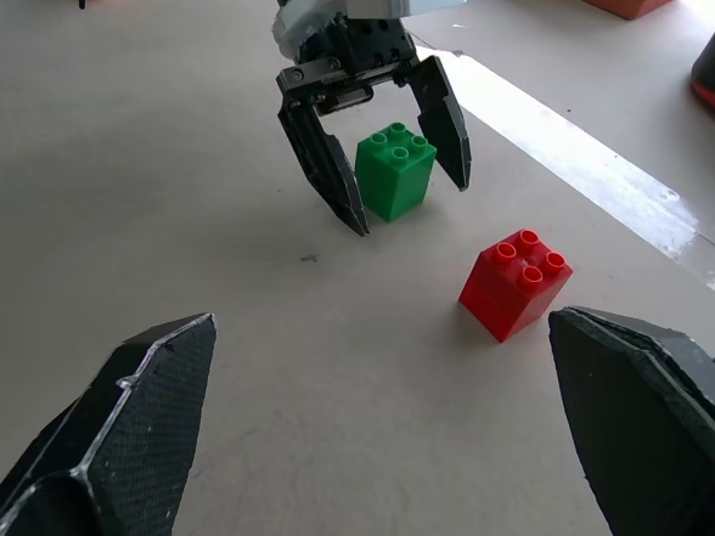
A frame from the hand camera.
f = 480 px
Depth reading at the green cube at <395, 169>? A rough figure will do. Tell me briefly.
I'd estimate 24 centimetres.

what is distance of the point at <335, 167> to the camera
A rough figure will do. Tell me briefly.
I'd say 23 centimetres.

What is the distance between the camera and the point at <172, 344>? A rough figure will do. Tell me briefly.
It's roughly 8 centimetres from the lens.

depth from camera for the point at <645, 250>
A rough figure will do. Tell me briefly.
It's roughly 26 centimetres from the lens.

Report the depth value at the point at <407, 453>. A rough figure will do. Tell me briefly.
The depth is 18 centimetres.

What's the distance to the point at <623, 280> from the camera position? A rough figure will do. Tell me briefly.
Roughly 25 centimetres from the viewpoint.

